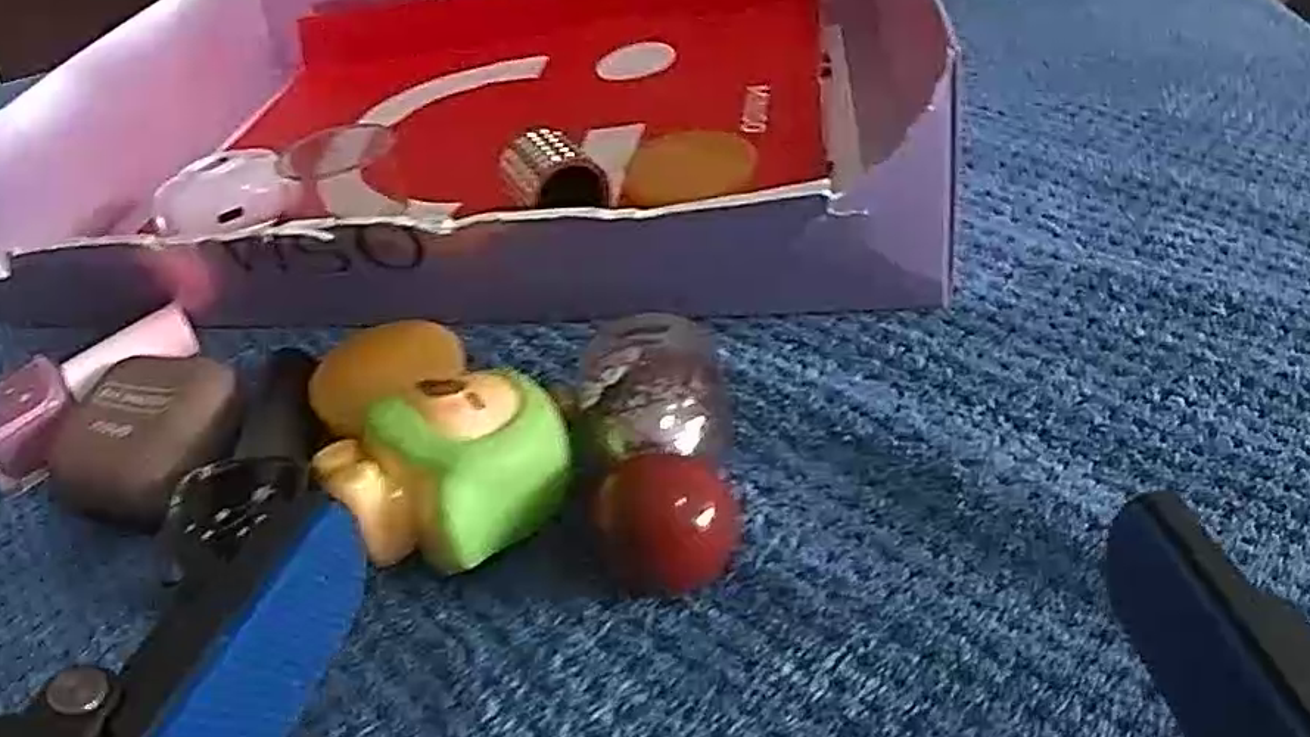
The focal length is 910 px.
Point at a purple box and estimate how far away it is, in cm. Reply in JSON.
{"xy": [53, 179], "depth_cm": 26.8}
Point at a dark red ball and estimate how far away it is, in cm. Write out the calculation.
Pixel: (668, 518)
Endpoints: (594, 523), (741, 523)
Size in the image = 741 - 594 = 147 px
True size ≈ 2.6 cm
Depth = focal length × true size / size in the image = 910 × 2.6 / 147 = 16.1 cm
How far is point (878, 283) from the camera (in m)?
0.213
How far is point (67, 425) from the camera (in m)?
0.179
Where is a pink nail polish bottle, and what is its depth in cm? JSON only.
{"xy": [12, 417], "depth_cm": 18.1}
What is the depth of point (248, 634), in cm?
7.6
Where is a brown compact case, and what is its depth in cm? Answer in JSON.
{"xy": [159, 417], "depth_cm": 18.0}
